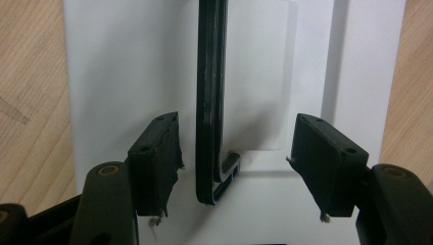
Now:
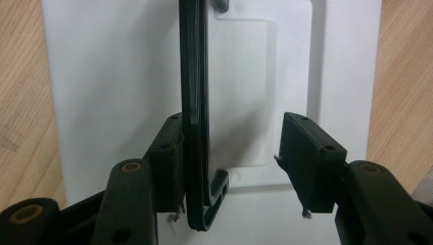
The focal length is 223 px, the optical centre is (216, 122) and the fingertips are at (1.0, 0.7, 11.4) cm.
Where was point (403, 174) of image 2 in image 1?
[416, 170]
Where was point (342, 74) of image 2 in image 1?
[361, 65]
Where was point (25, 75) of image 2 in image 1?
[39, 46]
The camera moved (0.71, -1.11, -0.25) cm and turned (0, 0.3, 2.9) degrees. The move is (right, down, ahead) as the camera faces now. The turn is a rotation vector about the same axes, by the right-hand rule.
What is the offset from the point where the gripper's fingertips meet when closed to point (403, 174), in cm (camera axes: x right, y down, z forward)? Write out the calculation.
Same point in image 1: (416, 170)
Lens distortion: small
With the camera's turn undone = (416, 170) rotated by (0, -0.3, -2.9) degrees = (416, 160)
Disparity in y = 160 - 174 = -14 px
Pixels from centre = 160 - 122 = 38 px
Depth = (focal length × move down - pixels from centre × move ahead) / disparity = (223 × (-1.11) - 38 × (-0.25)) / (-14) = (-247.53 - (-9.5)) / (-14) = -238.03 / (-14) = 17.0 cm
Right of the camera ≈ 14.5 cm
Down from the camera ≈ 4.0 cm
Offset = (right, down, depth) - fingertips = (14.5, 4.0, 17.0) - (1.0, 0.7, 11.4) = (13.5, 3.3, 5.6) cm
Between the fingers? no
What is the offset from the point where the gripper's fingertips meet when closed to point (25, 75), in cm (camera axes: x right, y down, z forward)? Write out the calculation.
Same point in image 1: (39, 46)
Lens distortion: small
With the camera's turn undone = (39, 46) rotated by (0, -0.3, -2.9) degrees = (33, 55)
Disparity in y = 55 - 75 = -20 px
Pixels from centre = 55 - 122 = -67 px
Depth = (focal length × move down - pixels from centre × move ahead) / disparity = (223 × (-1.11) - (-67) × (-0.25)) / (-20) = (-247.53 - 16.75) / (-20) = -264.28 / (-20) = 13.2 cm
Right of the camera ≈ -11.5 cm
Down from the camera ≈ -2.9 cm
Offset = (right, down, depth) - fingertips = (-11.5, -2.9, 13.2) - (1.0, 0.7, 11.4) = (-12.5, -3.6, 1.8) cm
Between the fingers? no
